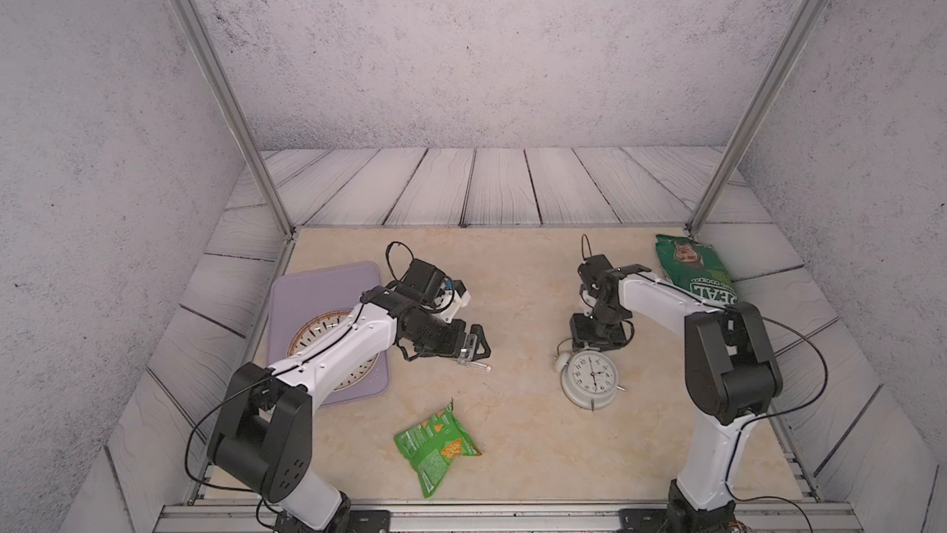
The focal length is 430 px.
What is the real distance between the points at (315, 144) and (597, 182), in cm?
73.8
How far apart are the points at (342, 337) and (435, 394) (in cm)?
43.1
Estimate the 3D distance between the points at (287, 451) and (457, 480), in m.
0.460
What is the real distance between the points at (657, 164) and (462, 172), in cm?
50.5
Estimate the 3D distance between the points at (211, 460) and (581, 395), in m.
0.656
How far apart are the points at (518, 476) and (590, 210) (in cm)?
73.6
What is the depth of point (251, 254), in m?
1.077
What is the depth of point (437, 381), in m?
0.940
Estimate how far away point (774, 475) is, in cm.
81.2
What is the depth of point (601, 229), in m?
1.238
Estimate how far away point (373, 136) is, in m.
1.058
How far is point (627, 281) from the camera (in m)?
0.706
